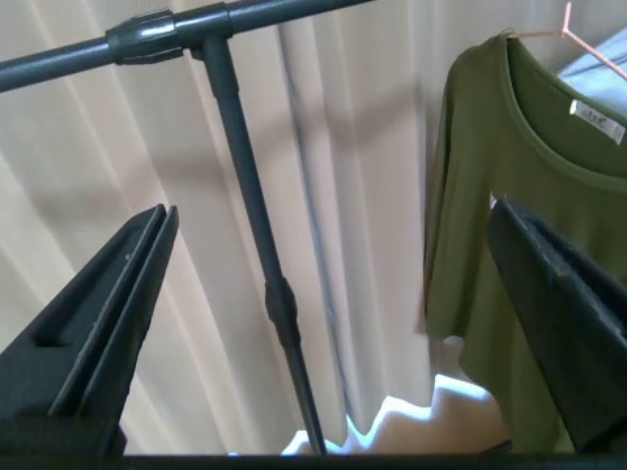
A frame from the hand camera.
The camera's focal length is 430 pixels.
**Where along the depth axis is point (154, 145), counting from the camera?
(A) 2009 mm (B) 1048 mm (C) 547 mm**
(C)

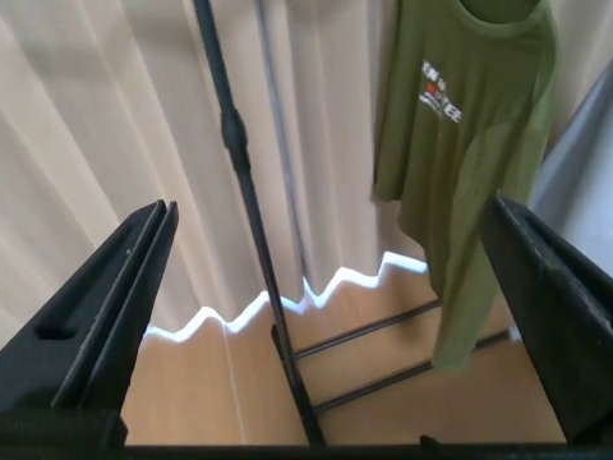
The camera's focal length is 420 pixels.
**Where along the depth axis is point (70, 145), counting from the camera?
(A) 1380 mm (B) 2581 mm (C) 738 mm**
(C)

